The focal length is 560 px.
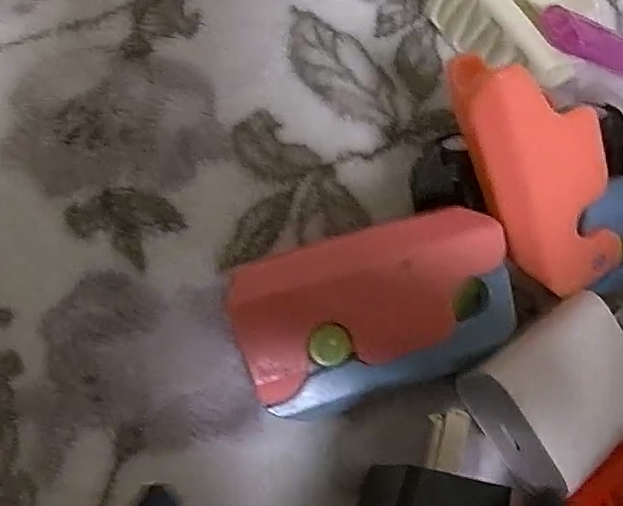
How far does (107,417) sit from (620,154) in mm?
168

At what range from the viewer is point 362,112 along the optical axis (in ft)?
0.568

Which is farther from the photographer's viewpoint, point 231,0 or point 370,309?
point 231,0

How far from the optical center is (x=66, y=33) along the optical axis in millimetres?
173

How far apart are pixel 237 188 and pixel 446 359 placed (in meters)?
0.076

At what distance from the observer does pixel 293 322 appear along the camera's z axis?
0.125 m

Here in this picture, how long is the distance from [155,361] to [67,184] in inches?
2.41

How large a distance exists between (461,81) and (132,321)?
0.340ft

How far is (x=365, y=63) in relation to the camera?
0.180 metres

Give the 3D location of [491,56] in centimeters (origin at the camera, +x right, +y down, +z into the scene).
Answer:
(5.8, -6.8, 17.1)

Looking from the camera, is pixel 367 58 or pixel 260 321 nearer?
pixel 260 321

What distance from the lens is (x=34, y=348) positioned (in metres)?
0.139

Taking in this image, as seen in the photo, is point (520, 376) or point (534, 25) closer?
point (520, 376)

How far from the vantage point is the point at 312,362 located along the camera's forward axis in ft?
0.418

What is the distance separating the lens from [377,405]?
0.474ft

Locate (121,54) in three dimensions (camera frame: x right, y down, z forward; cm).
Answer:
(-6.4, -6.9, 17.2)

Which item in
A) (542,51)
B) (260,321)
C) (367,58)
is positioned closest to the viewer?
(260,321)

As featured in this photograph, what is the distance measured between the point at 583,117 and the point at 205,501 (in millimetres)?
135

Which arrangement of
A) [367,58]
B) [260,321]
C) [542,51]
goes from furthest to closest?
1. [367,58]
2. [542,51]
3. [260,321]

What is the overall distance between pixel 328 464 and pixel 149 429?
1.91 inches

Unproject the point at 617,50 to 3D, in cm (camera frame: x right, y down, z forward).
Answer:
(10.8, -7.9, 17.1)

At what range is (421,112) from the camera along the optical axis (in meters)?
0.176

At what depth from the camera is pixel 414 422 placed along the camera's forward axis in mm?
144
